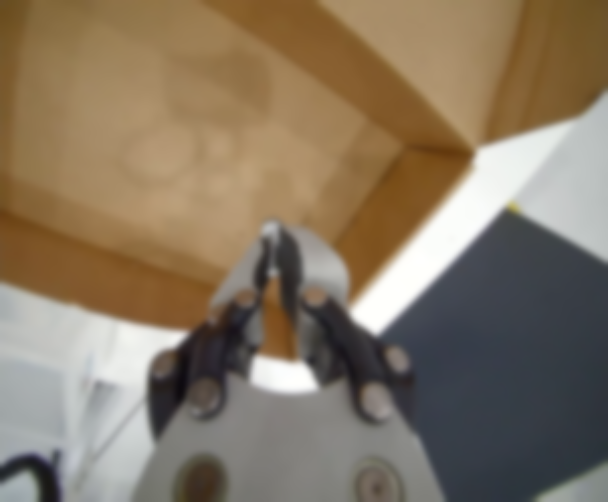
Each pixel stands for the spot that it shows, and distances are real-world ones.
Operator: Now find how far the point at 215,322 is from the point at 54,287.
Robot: I'd say 0.16 m.
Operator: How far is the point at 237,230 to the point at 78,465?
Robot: Somewhere around 0.54 m.
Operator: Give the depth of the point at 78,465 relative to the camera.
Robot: 0.35 m or so.
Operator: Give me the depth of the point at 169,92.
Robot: Depth: 0.15 m.
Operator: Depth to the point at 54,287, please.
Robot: 0.15 m from the camera.
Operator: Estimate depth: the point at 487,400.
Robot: Maybe 0.51 m.
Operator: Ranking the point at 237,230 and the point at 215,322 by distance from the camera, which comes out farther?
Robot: The point at 237,230 is further.
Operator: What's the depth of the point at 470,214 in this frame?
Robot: I'd estimate 0.22 m.
